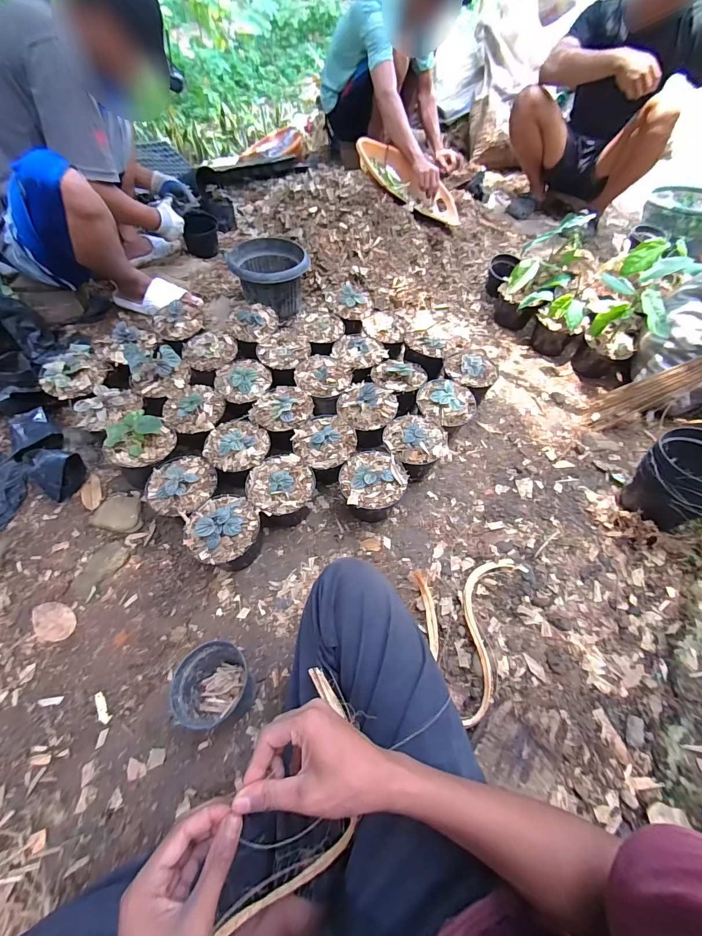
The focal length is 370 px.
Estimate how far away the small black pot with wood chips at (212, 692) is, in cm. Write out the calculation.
Edges: (212, 641), (212, 732)
Real size ≈ 15.7 cm
Apparent size = 732 - 641 = 91 px
Distance from the camera = focal length * real size / apparent size = 370 * 15.7 / 91 = 63.8 cm
